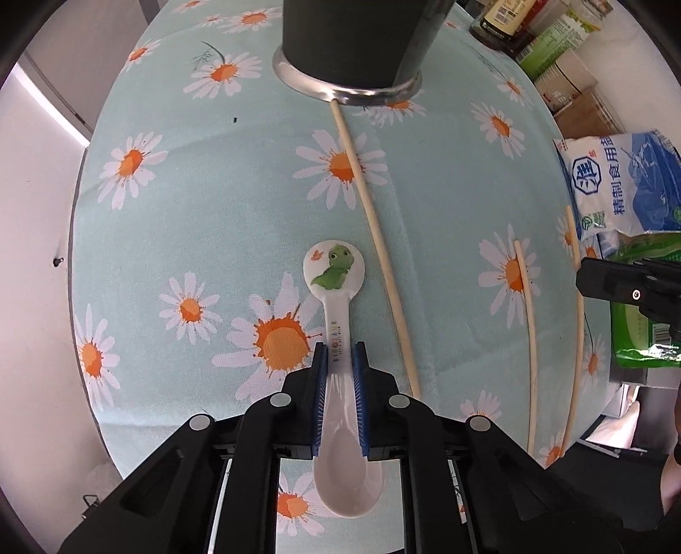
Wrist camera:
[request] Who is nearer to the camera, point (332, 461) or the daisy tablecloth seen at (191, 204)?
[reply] point (332, 461)
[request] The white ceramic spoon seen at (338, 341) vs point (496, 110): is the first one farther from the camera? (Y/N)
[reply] N
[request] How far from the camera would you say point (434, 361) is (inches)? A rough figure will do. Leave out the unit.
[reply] 5
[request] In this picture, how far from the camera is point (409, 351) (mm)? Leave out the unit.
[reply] 136
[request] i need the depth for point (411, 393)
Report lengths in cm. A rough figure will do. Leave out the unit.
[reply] 13
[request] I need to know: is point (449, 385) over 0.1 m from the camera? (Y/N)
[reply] Y
